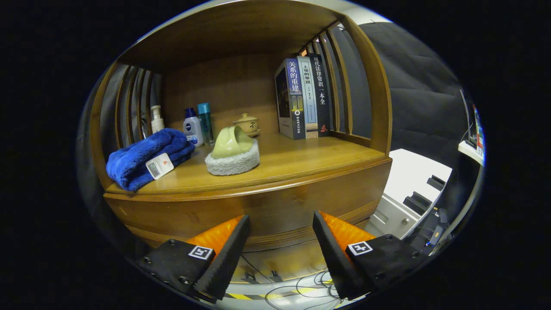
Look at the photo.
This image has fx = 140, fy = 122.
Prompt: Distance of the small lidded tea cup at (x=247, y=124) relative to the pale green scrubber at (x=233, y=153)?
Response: 10.0 inches

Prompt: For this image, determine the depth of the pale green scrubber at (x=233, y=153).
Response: 6.6 inches

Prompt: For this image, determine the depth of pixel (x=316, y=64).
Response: 10.8 inches

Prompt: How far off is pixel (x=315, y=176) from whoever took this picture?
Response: 6.1 inches

